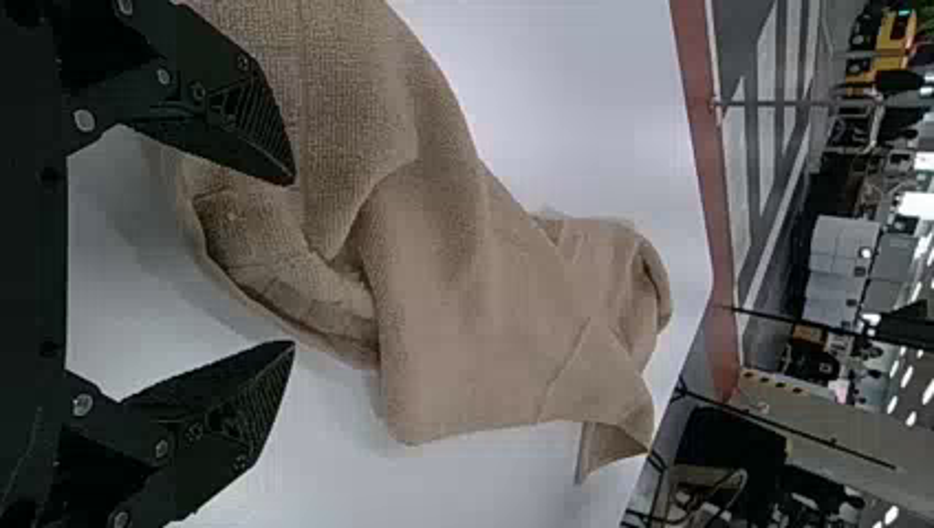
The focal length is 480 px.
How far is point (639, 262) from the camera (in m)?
0.553
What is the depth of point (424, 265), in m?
0.281
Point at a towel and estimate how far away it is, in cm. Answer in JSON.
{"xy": [501, 304], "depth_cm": 34.7}
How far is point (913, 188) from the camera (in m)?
7.754
